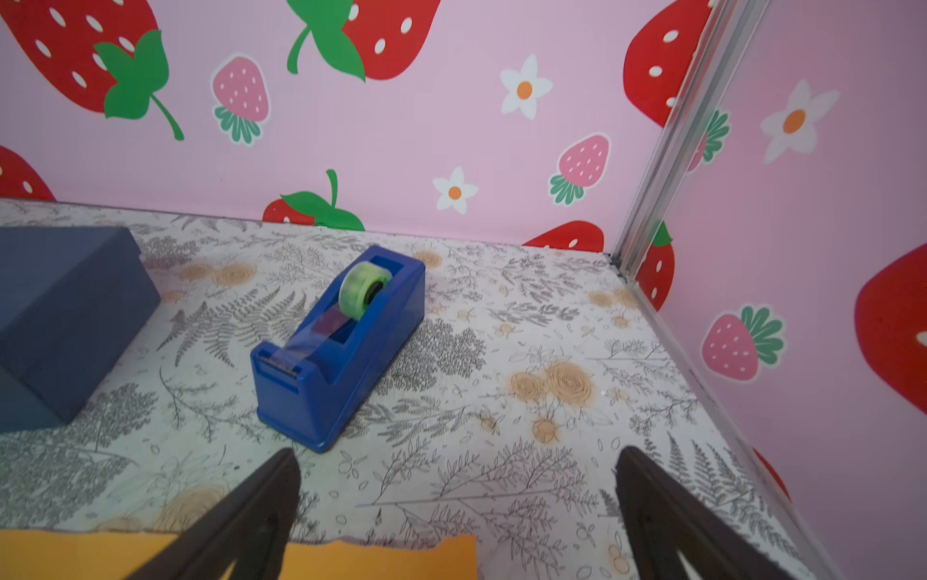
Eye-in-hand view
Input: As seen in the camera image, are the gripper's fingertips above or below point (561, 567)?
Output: Above.
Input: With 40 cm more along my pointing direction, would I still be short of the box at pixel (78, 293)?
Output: No.
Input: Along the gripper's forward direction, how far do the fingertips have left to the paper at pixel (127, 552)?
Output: 1.4 in.
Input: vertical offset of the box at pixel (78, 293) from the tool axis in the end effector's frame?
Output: 0.9 in down.
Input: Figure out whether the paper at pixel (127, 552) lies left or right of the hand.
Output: Left.
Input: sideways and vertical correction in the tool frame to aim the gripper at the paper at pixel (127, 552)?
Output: 7.0 in left, 4.5 in down.
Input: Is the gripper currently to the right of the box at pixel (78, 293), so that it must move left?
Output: Yes.
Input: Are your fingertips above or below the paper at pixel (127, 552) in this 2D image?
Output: Above.
